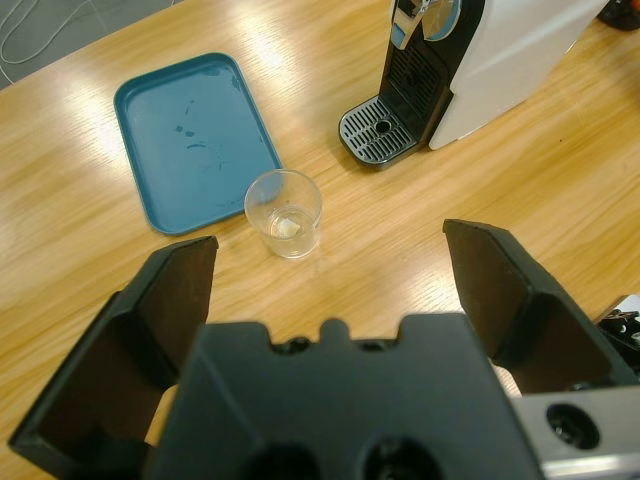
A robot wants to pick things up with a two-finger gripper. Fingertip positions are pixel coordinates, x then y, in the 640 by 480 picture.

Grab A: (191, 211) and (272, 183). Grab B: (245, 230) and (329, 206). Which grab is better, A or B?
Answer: B

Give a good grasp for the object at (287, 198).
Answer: [[244, 224], [328, 202]]

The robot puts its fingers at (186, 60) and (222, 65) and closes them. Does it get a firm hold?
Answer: No

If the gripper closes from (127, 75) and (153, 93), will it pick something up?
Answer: Yes

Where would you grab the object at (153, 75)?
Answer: [[249, 122], [268, 115]]

